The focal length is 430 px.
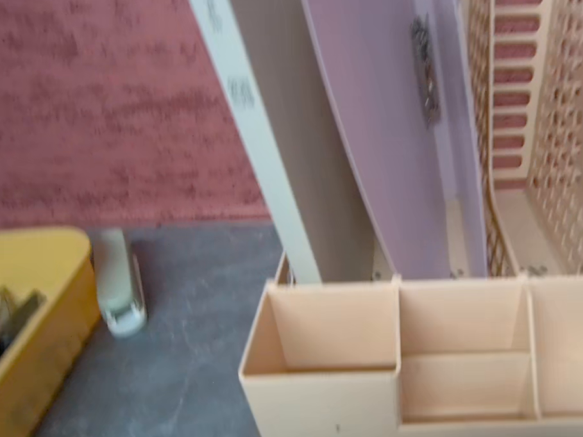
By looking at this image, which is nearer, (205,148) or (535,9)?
(535,9)

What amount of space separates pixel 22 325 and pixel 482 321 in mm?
389

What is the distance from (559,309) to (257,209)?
1.255 ft

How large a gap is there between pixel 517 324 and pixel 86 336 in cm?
35.0

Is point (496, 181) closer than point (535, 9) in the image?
No

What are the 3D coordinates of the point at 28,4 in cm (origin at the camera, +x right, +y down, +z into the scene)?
(-24.1, -19.1, 49.3)

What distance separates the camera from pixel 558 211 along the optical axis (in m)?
0.374

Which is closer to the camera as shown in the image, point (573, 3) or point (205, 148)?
point (573, 3)

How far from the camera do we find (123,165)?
22.11 inches

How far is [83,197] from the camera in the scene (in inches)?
23.37

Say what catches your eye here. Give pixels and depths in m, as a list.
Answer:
- small stapler (122, 284): 0.418 m
- tall beige lattice file organizer (519, 383): 0.243 m

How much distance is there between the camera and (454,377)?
251 mm

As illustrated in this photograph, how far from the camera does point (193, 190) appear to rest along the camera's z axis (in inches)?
22.13

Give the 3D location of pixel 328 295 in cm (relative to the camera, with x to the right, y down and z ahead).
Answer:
(2.5, 4.5, 27.3)

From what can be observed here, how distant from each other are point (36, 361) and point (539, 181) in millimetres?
471

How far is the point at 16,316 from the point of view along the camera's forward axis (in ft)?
1.444

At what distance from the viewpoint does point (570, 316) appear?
24.6 centimetres

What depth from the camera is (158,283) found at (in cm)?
47.2
